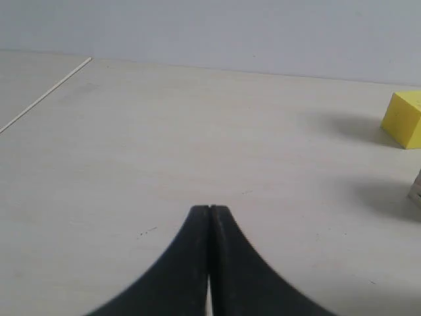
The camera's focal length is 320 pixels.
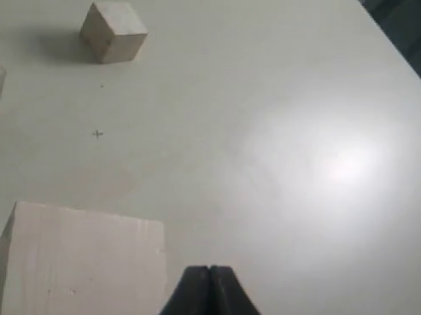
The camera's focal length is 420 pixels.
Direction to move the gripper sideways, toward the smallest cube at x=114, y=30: left.
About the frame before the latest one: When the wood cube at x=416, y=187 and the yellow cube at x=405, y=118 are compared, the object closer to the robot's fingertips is the wood cube.
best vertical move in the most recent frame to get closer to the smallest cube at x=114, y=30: up
